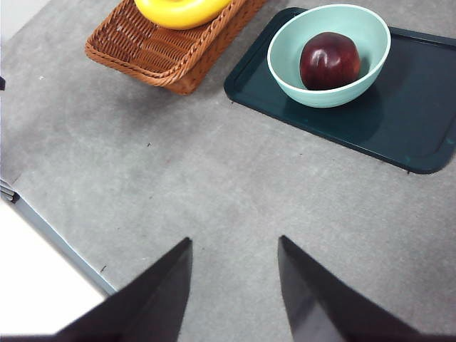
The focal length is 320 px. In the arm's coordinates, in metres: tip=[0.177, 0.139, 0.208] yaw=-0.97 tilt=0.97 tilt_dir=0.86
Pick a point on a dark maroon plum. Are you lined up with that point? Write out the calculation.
Dark maroon plum: at (329, 60)
Going straight down, the gripper lands at: (308, 315)
Gap right in the image ≈ 0.056 m
Gap up in the image ≈ 0.223 m
Image right, in the arm's axes = (cos(yaw), sin(yaw)) = (cos(-0.97), sin(-0.97)) = (0.565, -0.825)
Image up, in the arm's axes = (-sin(yaw), cos(yaw)) = (0.825, 0.565)
Move = gap right × image right + gap up × image up = 0.056 × (0.565, -0.825) + 0.223 × (0.825, 0.565) = (0.216, 0.080) m
Goal = tip + move = (0.177, 0.139) + (0.216, 0.080) = (0.393, 0.219) m
Distance to move = √(0.216² + 0.080²) = 0.230 m
Lined up (within 0.02 m)? 0.230 ≥ 0.02, so no
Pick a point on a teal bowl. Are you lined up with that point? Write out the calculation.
Teal bowl: at (317, 94)
Going straight down, the gripper lands at: (308, 315)
Gap right in the image ≈ 0.039 m
Gap up in the image ≈ 0.182 m
Image right, in the arm's axes = (cos(yaw), sin(yaw)) = (cos(-0.97), sin(-0.97)) = (0.565, -0.825)
Image up, in the arm's axes = (-sin(yaw), cos(yaw)) = (0.825, 0.565)
Move = gap right × image right + gap up × image up = 0.039 × (0.565, -0.825) + 0.182 × (0.825, 0.565) = (0.172, 0.071) m
Goal = tip + move = (0.177, 0.139) + (0.172, 0.071) = (0.349, 0.210) m
Distance to move = √(0.172² + 0.071²) = 0.186 m
Lined up (within 0.02 m)? 0.186 ≥ 0.02, so no
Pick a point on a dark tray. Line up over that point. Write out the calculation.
Dark tray: at (420, 121)
Going straight down, the gripper lands at: (308, 315)
Gap right in the image ≈ 0.131 m
Gap up in the image ≈ 0.171 m
Image right, in the arm's axes = (cos(yaw), sin(yaw)) = (cos(-0.97), sin(-0.97)) = (0.565, -0.825)
Image up, in the arm's axes = (-sin(yaw), cos(yaw)) = (0.825, 0.565)
Move = gap right × image right + gap up × image up = 0.131 × (0.565, -0.825) + 0.171 × (0.825, 0.565) = (0.215, -0.011) m
Goal = tip + move = (0.177, 0.139) + (0.215, -0.011) = (0.392, 0.128) m
Distance to move = √(0.215² + (-0.011)²) = 0.215 m
Lined up already (within 0.02 m)? 0.215 ≥ 0.02, so no
